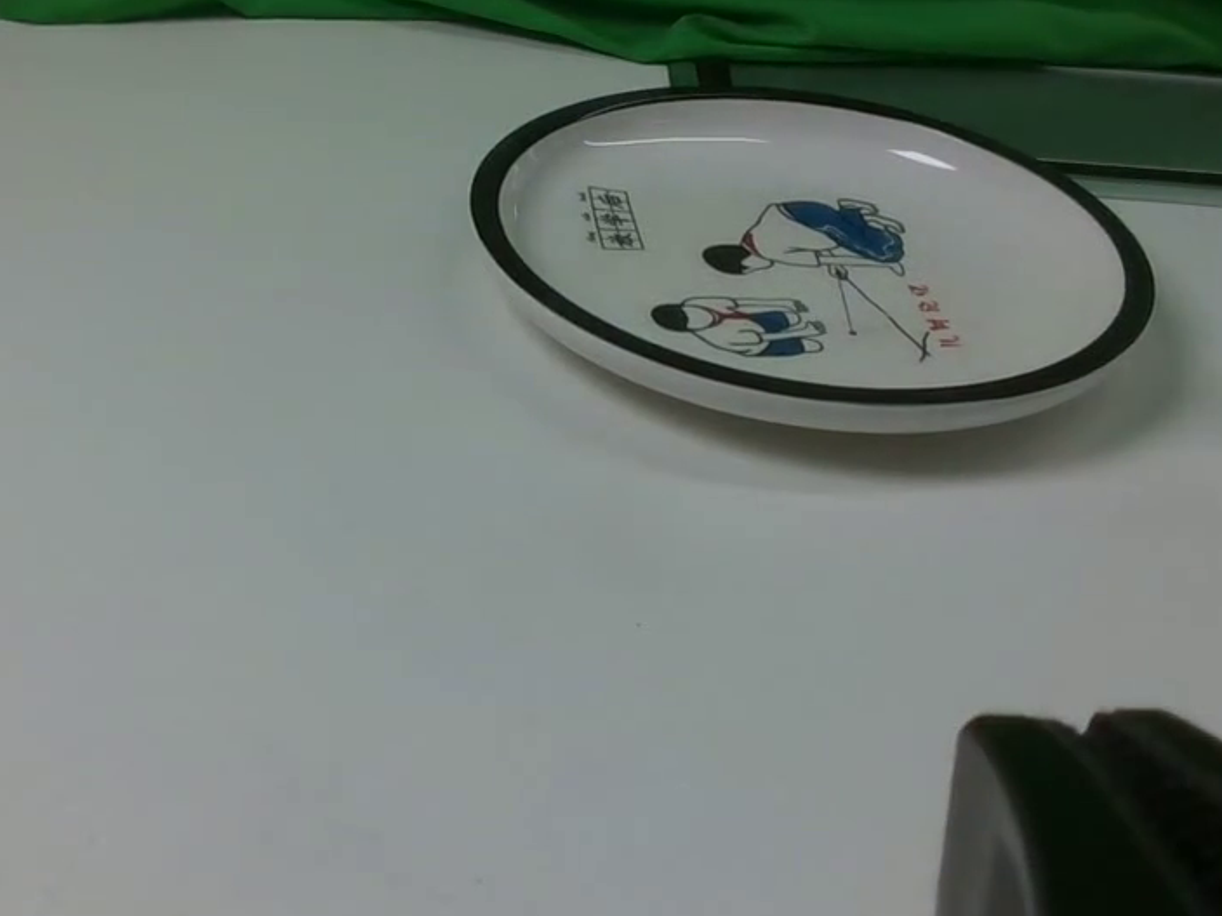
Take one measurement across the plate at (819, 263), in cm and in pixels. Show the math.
Physical size: about 18.2 cm
Opposite edges: (473, 213), (1151, 309)
Size in pixels = sqrt((1151 - 473)^2 + (309 - 213)^2) = 685 px
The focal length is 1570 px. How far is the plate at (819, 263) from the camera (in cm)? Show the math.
Depth = focal length * physical size / size in pixels = 1570 * 18.2 / 685 = 41.7 cm
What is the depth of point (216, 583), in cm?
33.9
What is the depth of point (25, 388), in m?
0.396
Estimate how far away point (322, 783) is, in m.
0.295
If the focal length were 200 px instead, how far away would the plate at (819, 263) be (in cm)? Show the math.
Depth = focal length * physical size / size in pixels = 200 * 18.2 / 685 = 5.3 cm
